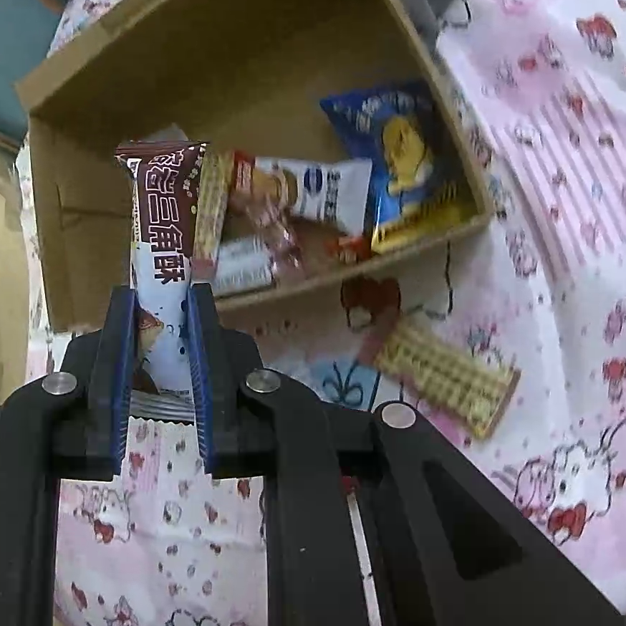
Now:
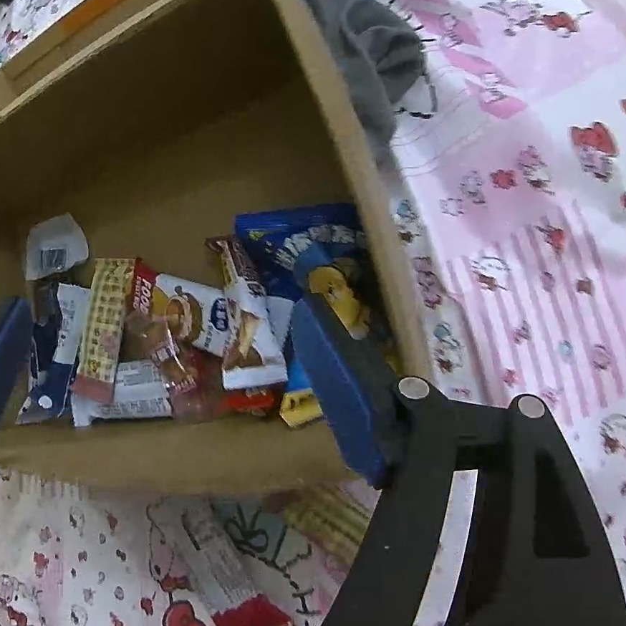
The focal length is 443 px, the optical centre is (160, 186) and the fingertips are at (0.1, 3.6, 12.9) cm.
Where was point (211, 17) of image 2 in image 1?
out of view
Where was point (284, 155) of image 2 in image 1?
[355, 54]
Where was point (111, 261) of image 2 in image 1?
[213, 156]
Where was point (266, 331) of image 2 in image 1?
[351, 189]
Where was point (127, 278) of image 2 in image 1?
[228, 168]
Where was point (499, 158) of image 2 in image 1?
[523, 49]
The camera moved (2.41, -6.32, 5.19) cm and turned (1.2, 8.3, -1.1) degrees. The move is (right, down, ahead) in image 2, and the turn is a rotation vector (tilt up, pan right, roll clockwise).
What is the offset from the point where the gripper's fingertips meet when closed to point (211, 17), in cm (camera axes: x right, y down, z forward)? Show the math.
In image 1: out of view, so can't triangulate
Estimated depth: about 17.4 cm
Right of the camera: about 2.1 cm
Down from the camera: about -7.0 cm
Offset = (right, down, depth) - fingertips = (2.1, -7.0, 17.4) - (0.1, 3.6, 12.9) = (2.0, -10.6, 4.5) cm
Would closing now pinch that exact spot? no
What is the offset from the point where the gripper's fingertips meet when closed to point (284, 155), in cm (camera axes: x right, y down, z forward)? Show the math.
In image 1: (355, 54)
Lens distortion: too large to triangulate
Estimated depth: about 23.4 cm
Right of the camera: about 6.8 cm
Down from the camera: about -1.7 cm
Offset = (right, down, depth) - fingertips = (6.8, -1.7, 23.4) - (0.1, 3.6, 12.9) = (6.7, -5.3, 10.5) cm
Would closing now pinch that exact spot? no
